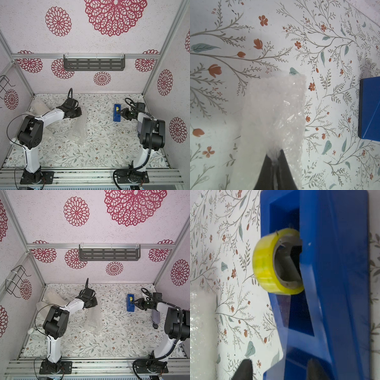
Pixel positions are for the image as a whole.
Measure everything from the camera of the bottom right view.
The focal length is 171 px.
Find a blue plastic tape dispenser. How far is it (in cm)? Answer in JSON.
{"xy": [336, 256], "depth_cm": 10.4}
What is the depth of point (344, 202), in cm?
11.0
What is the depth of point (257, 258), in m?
0.110
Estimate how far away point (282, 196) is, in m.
0.116
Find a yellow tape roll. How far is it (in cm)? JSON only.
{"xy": [264, 261], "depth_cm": 10.5}
